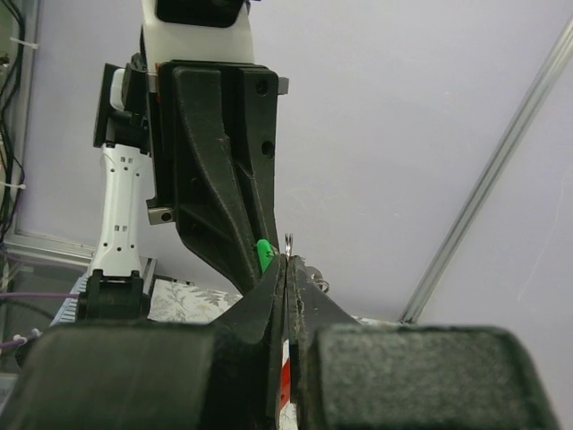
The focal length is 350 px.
- How far apart are the surface at (x=486, y=190) and the surface at (x=68, y=166) in real space, point to point? Give it in m.
- 0.96 m
- Give me the direct distance from the surface at (x=21, y=14) to the surface at (x=259, y=260). Give it in m.
- 0.68 m
- How far is the surface at (x=259, y=260) from where the picture was taken? Give it in m.
- 0.17 m
- What distance separates the surface at (x=486, y=190) from the camera? Give it in m.
- 0.89 m
- depth of the surface at (x=117, y=54)
Give it in m.
- 0.63 m
- Guess how far the surface at (x=508, y=233) is from the lens. Give it in m.
- 0.81 m
- Which is nearer in depth, the surface at (x=68, y=166) or the surface at (x=21, y=14)?
- the surface at (x=21, y=14)
